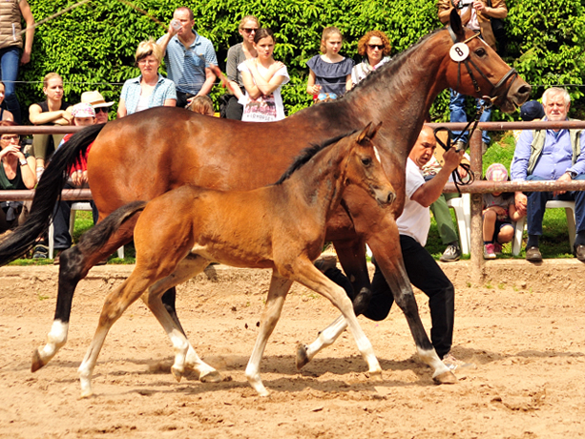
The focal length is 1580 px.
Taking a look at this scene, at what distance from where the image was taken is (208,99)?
49.8 feet

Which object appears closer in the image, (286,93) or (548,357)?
(548,357)

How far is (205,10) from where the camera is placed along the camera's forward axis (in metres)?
20.2

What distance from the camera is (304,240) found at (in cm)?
941

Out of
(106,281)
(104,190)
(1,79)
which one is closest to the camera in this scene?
(104,190)

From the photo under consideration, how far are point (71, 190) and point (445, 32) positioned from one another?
16.1ft

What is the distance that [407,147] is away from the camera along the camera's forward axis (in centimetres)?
1106

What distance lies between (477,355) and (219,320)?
3.34 metres

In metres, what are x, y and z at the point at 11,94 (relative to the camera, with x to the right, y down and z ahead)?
(-3.27, -1.46, 18.45)

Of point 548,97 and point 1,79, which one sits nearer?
point 548,97

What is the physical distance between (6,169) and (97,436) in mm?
8229

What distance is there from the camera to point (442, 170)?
34.1 feet

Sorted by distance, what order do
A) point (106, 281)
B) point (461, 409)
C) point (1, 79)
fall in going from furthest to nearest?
point (1, 79)
point (106, 281)
point (461, 409)

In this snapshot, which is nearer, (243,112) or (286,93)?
(243,112)

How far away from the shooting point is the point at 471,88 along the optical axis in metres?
11.5

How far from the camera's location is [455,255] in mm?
15643

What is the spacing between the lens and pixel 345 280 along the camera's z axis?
38.1 feet

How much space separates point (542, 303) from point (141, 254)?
256 inches

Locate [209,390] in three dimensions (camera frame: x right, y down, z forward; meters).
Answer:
(-0.52, 1.08, 9.96)

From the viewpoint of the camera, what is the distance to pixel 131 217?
395 inches

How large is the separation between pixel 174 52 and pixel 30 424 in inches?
338

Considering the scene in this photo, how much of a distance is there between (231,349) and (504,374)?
8.22 ft

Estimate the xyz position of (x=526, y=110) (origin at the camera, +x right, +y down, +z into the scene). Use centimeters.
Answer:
(261, -122, 1766)
